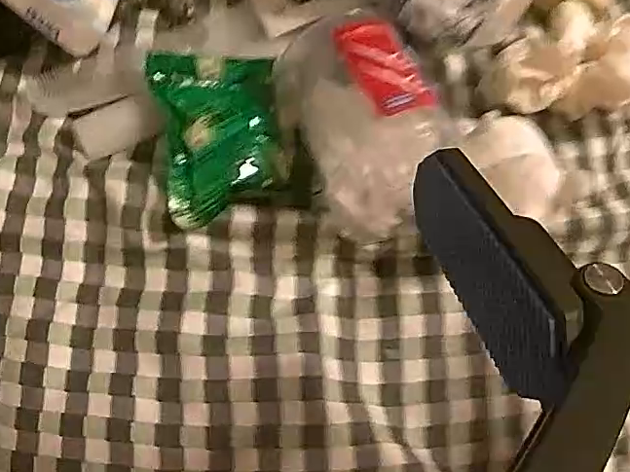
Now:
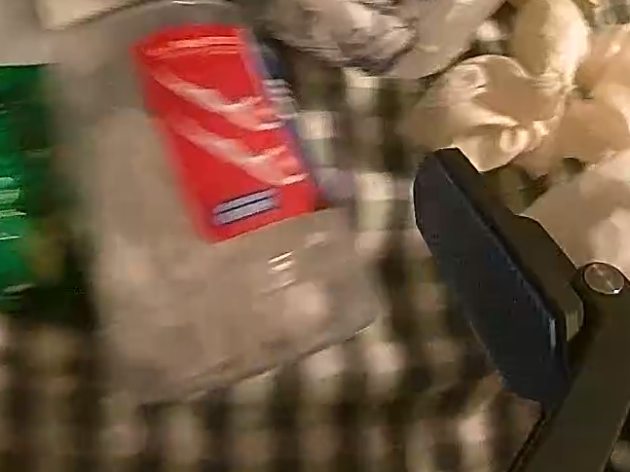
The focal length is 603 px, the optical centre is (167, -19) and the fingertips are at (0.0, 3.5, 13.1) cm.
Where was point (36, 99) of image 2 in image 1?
[268, 79]
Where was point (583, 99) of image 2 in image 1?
[594, 63]
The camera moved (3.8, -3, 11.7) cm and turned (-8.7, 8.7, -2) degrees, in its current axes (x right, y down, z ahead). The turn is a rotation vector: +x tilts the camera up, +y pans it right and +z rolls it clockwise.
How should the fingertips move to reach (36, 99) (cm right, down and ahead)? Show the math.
Same point in image 1: (268, 79)
Lens distortion: small
Corrected for the turn = (268, 79) rotated by (8.7, -8.7, 2) degrees = (173, -12)
Disparity in x = 173 − 36 = 137 px
Pixels from centre = 173 − 167 = 6 px
Depth = (focal length × move right − pixels from centre × move ahead) / disparity = (603 × 3.8 − 6 × 11.7) / 137 = (2291.4 − 70.2) / 137 = 2221.2 / 137 = 16.2 cm
Right of the camera ≈ -3.6 cm
Down from the camera ≈ 3.3 cm
From the fingertips = (right, down, depth) − fingertips = (-3.6, 3.3, 16.2) − (0.0, 3.5, 13.1) = (-3.6, -0.2, 3.1) cm
If I closed now, would that point be between the fingertips? no
